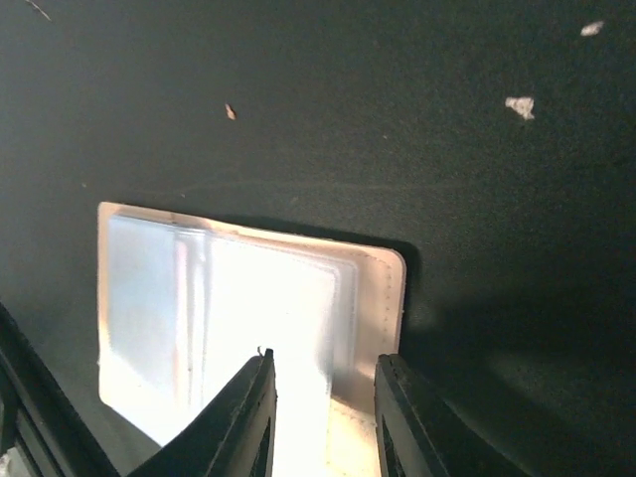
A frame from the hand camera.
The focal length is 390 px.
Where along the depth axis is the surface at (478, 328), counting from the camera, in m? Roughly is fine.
0.09 meters.
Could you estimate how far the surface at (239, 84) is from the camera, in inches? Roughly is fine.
5 inches.
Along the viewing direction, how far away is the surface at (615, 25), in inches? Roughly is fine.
3 inches.
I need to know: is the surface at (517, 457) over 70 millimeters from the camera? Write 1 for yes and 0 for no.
1
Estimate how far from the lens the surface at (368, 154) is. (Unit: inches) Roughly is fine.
4 inches.
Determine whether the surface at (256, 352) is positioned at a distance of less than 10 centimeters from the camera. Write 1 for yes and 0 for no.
0
